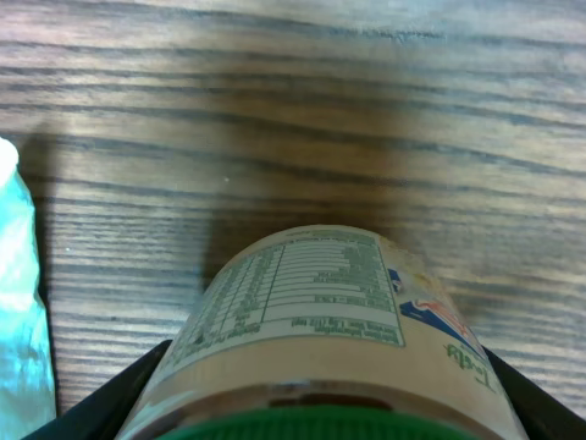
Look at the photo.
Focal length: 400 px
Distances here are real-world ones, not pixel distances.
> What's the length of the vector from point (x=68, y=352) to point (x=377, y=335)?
Approximately 0.100 m.
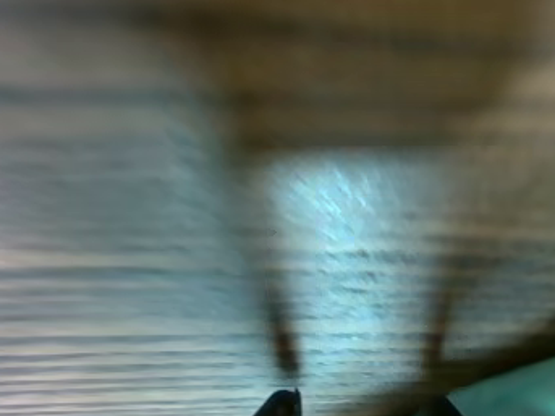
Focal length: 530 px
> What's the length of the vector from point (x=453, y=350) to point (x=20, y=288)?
Approximately 0.072 m.
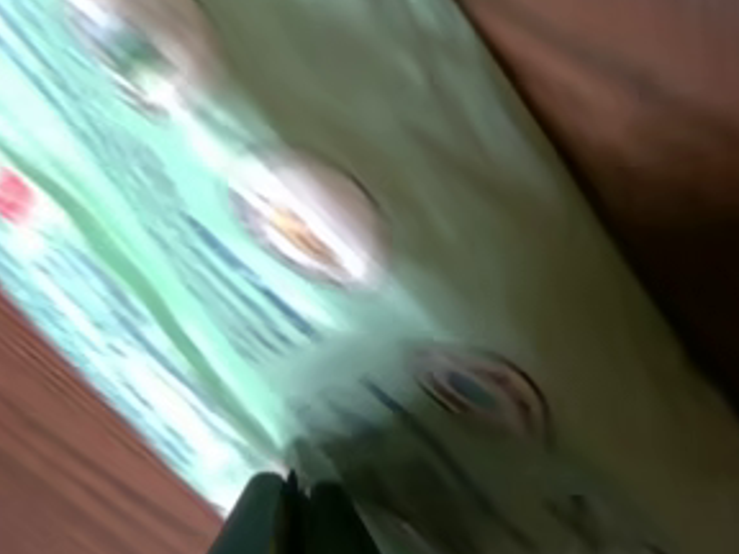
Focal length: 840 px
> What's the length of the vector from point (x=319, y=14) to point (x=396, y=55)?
Approximately 0.008 m.
